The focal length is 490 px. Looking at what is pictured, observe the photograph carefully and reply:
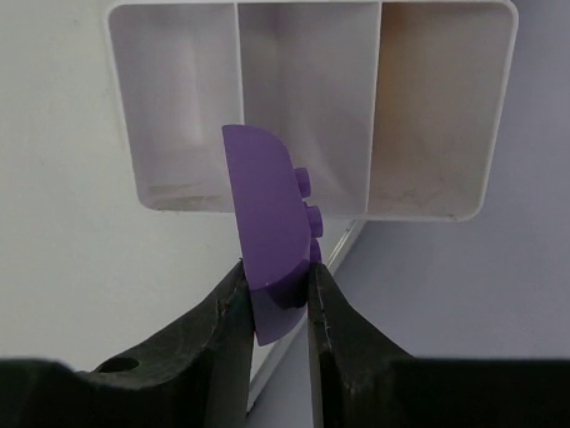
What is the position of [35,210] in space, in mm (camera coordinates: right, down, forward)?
(-143, -2, 285)

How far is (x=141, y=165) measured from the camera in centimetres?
23.6

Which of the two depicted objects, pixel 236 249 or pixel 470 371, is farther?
pixel 236 249

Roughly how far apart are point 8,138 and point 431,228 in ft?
0.911

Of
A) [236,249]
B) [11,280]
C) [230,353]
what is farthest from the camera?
[236,249]

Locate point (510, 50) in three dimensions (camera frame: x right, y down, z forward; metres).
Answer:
(0.088, -0.064, 0.188)

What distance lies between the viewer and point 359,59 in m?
0.203

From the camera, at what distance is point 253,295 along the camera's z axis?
11.2 centimetres

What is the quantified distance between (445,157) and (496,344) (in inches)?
5.14

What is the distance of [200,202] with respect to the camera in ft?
0.787

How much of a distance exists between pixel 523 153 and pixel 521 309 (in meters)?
0.101

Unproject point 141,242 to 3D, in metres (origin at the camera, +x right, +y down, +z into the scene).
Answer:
(-0.092, 0.018, 0.318)

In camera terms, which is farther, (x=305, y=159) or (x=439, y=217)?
(x=305, y=159)

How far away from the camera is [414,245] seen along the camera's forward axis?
1.206 ft

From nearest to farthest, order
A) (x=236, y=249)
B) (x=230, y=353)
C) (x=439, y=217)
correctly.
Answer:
(x=230, y=353) → (x=439, y=217) → (x=236, y=249)

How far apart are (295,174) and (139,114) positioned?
0.534 ft

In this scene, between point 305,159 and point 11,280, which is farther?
point 11,280

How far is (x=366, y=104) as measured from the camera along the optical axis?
8.05 inches

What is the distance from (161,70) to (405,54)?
0.132 meters

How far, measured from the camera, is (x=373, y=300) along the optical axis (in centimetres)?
38.7

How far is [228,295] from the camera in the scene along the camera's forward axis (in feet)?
0.366

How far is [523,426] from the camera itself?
30mm
